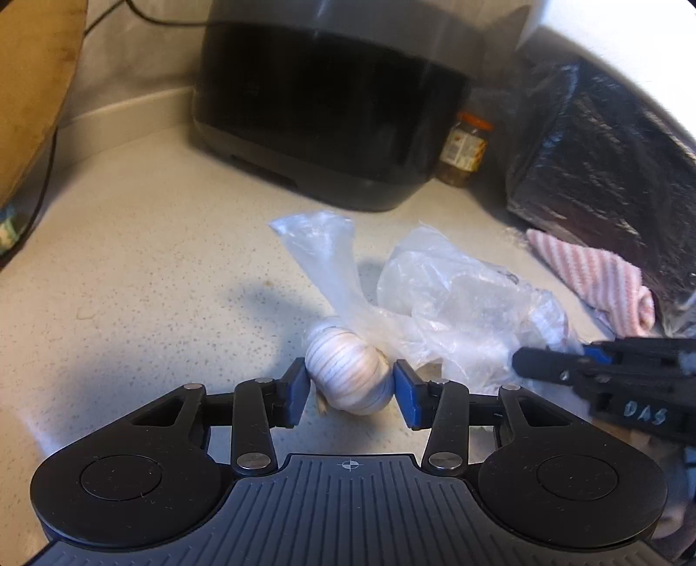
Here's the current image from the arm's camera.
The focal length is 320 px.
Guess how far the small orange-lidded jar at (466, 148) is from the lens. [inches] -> 17.0 in
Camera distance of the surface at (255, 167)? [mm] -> 354 mm
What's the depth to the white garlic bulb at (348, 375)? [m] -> 0.130 m
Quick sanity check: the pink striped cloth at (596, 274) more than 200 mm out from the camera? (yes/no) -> yes
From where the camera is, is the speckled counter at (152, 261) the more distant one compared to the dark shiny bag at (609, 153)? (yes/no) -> no
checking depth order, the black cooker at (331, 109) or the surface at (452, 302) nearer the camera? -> the surface at (452, 302)
